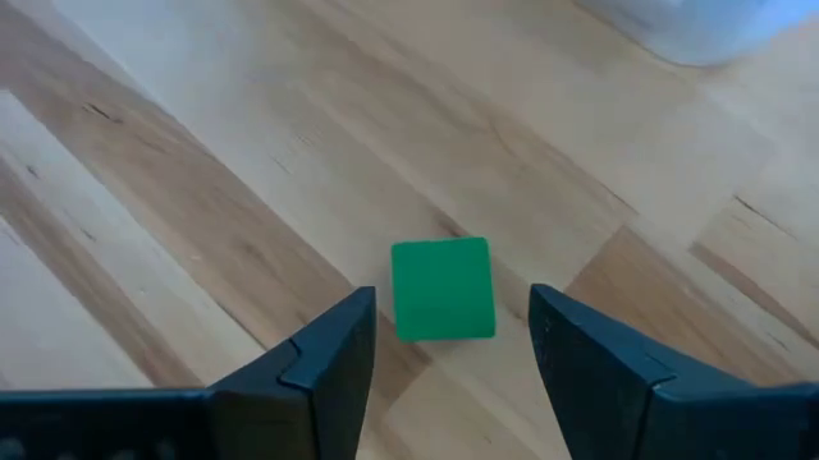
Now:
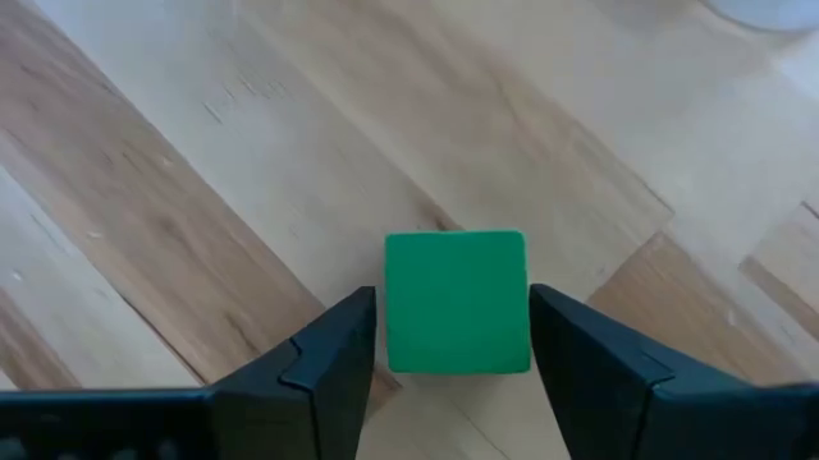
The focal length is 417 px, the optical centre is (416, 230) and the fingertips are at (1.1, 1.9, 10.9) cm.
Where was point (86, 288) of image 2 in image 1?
[193, 300]
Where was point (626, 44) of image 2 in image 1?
[586, 83]
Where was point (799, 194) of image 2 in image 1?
[731, 191]
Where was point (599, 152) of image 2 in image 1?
[572, 169]
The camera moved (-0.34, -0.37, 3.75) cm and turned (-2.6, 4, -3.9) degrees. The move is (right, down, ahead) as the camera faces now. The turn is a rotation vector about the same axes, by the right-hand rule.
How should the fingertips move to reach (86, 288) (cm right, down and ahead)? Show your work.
Same point in image 1: (193, 300)
Lens distortion: small
Corrected for the turn = (193, 300) rotated by (2.6, -4, 3.9) degrees = (152, 266)
Disparity in x = 152 − 86 = 66 px
Pixels from centre = 152 − 416 = -264 px
Depth = (focal length × move right − pixels from centre × move ahead) ÷ disparity = (417 × (-0.34) − (-264) × 3.75) ÷ 66 = (-141.78 − (-990)) ÷ 66 = 848.22 ÷ 66 = 12.9 cm
Right of the camera ≈ -10.4 cm
Down from the camera ≈ 1.8 cm
From the fingertips = (right, down, depth) − fingertips = (-10.4, 1.8, 12.9) − (1.1, 1.9, 10.9) = (-11.5, -0.1, 2.0) cm
If I closed now, would that point be between the fingertips? no
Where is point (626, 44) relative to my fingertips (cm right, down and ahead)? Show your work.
Same point in image 1: (586, 83)
Lens distortion: small
Corrected for the turn = (586, 83) rotated by (2.6, -4, 3.9) degrees = (565, 76)
Disparity in x = 565 − 626 = -61 px
Pixels from centre = 565 − 416 = 149 px
Depth = (focal length × move right − pixels from centre × move ahead) ÷ disparity = (417 × (-0.34) − 149 × 3.75) ÷ (-61) = (-141.78 − 558.75) ÷ (-61) = -700.53 ÷ (-61) = 11.5 cm
Right of the camera = (x − centre x) × depth ÷ focal length = (626 − 416) × 11.5 ÷ 417 = 5.8 cm
Down from the camera = (y − centre y) × depth ÷ focal length = (44 − 230) × 11.5 ÷ 417 = -5.1 cm
From the fingertips = (right, down, depth) − fingertips = (5.8, -5.1, 11.5) − (1.1, 1.9, 10.9) = (4.7, -7.0, 0.6) cm
If I closed now, would that point be between the fingertips? no
